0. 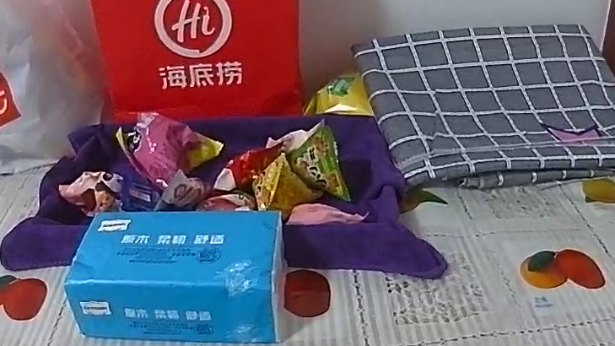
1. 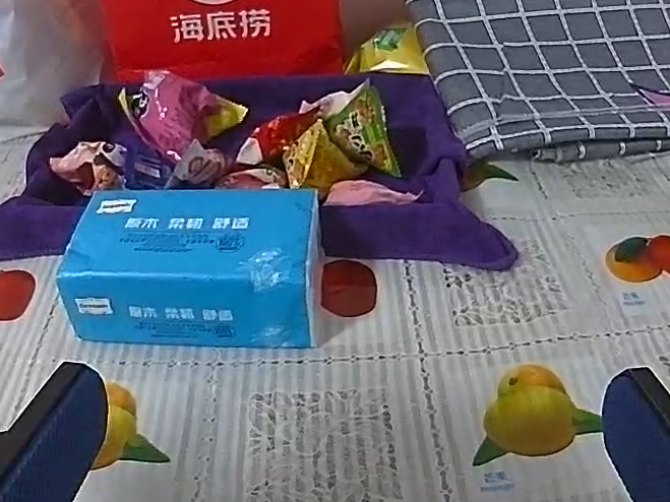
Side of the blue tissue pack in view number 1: left.
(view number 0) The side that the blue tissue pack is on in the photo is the left.
